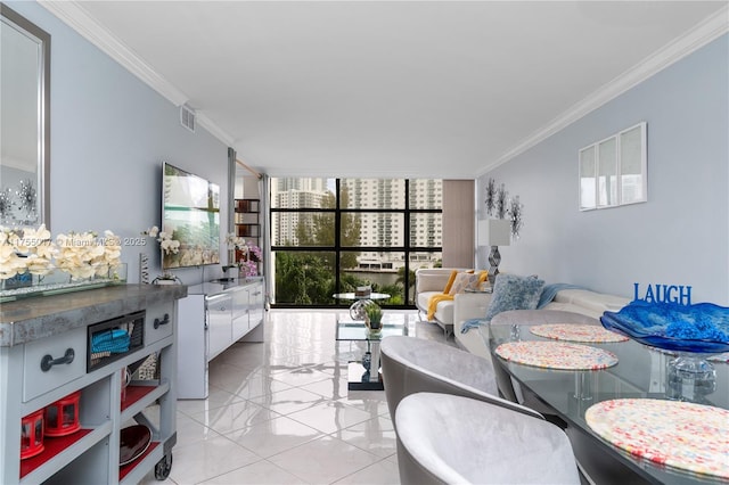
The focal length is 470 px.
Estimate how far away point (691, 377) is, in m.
1.42
